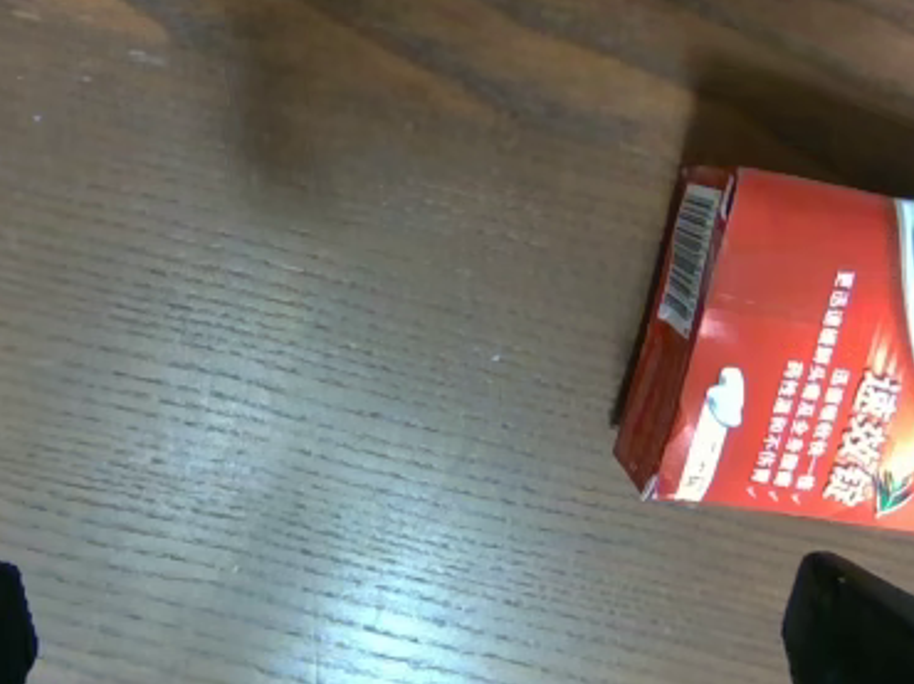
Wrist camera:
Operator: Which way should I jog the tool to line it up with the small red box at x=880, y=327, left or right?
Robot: right
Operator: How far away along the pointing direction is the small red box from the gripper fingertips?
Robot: 70 millimeters
